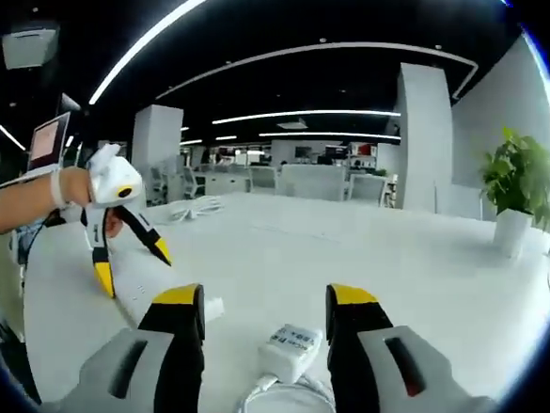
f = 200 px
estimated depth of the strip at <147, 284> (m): 0.189
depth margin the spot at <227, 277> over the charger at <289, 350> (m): 0.158
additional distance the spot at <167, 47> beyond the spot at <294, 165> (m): 0.576
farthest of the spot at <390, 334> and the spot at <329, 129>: spot at <329, 129>
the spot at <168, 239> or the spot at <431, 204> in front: spot at <168, 239>
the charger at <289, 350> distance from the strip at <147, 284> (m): 0.178
